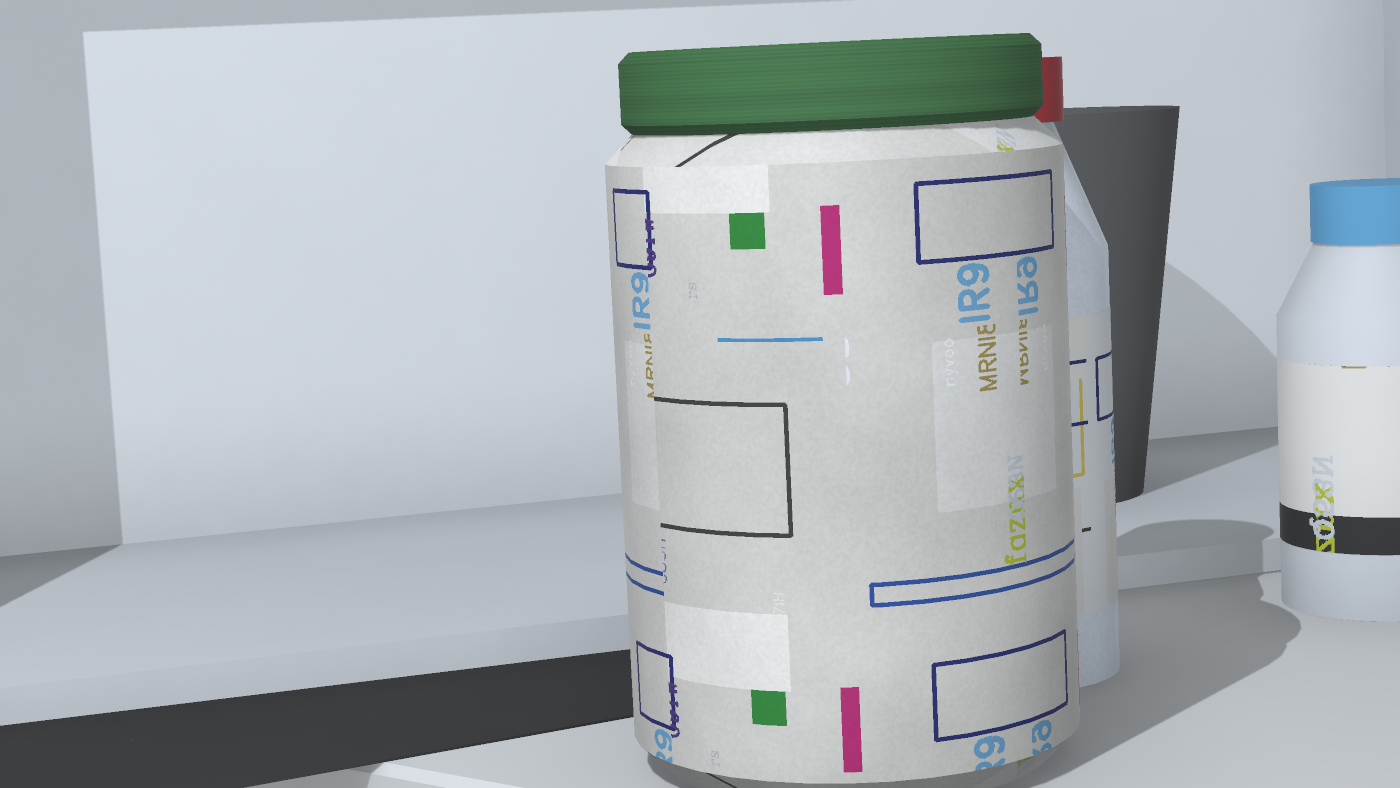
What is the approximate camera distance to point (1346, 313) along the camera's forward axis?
566 mm

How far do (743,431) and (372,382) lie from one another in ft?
0.957

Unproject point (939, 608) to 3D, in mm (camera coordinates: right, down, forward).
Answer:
(41, 37, 441)

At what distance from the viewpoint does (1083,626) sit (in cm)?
52.2

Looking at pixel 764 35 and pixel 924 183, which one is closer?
pixel 924 183

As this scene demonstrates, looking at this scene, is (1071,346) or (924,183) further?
(1071,346)

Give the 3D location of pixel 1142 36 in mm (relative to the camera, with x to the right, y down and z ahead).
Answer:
(134, -108, 777)

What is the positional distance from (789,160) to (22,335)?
320 mm

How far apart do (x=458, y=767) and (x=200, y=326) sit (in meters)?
0.245

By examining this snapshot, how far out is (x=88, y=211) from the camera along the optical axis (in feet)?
2.245

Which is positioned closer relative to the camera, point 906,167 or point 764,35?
point 906,167

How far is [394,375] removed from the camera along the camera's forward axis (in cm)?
71.5

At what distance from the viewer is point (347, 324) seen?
71.0 cm

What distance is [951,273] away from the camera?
435 mm

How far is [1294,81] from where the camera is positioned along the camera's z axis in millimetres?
796

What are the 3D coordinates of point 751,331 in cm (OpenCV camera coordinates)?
(0.9, -1.1, 43.6)

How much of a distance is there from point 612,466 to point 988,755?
30.3 cm

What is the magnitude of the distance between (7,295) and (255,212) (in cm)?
6.9

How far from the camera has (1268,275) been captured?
80.0 cm

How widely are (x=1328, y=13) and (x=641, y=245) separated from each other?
0.413 m

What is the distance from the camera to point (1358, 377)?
0.566 meters

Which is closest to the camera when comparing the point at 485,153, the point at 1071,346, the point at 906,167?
the point at 906,167

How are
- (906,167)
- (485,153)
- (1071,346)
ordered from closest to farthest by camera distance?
(906,167)
(1071,346)
(485,153)
